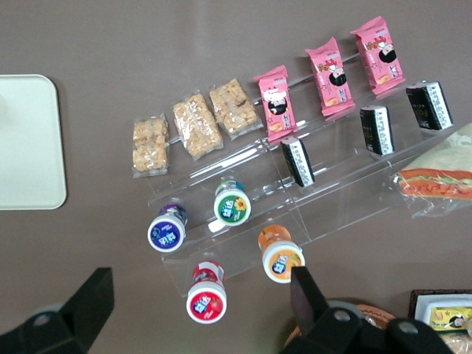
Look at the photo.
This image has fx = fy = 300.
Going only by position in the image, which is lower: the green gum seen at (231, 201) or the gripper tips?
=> the gripper tips
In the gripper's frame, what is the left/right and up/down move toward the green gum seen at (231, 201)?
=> right 20 millimeters / down 38 millimeters
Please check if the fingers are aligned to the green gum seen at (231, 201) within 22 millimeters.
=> no
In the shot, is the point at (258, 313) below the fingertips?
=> yes
